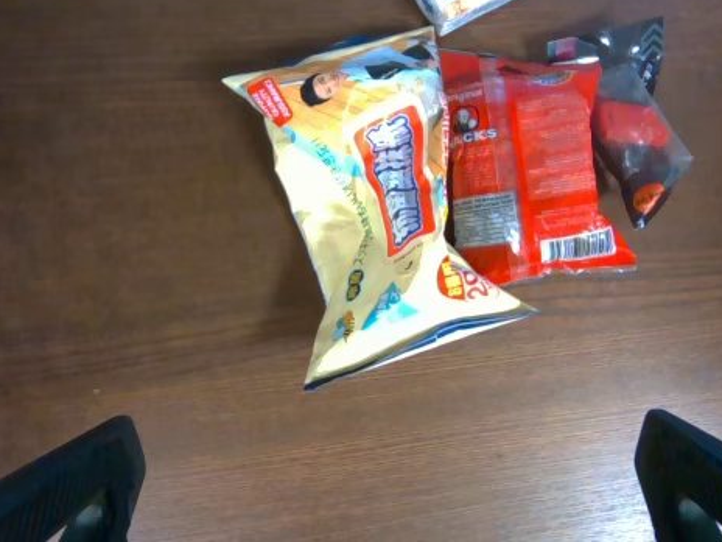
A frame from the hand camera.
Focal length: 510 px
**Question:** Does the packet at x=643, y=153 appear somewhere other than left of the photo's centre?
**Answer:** yes

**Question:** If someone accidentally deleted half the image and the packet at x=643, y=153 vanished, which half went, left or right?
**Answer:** right

